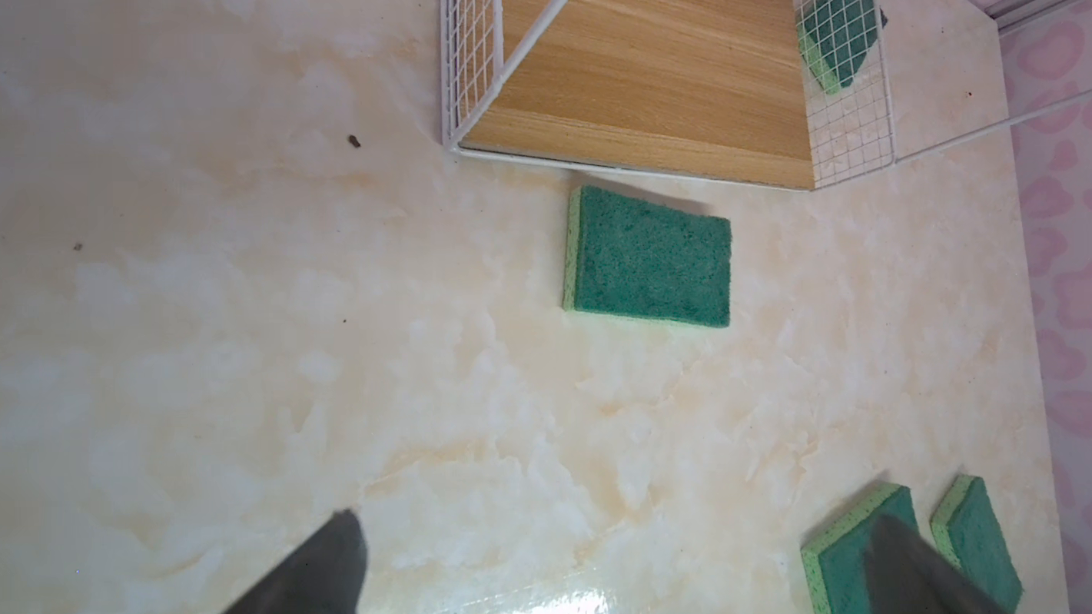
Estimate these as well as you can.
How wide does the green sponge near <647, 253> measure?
2.6 inches
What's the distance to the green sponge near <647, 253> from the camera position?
12.4 inches
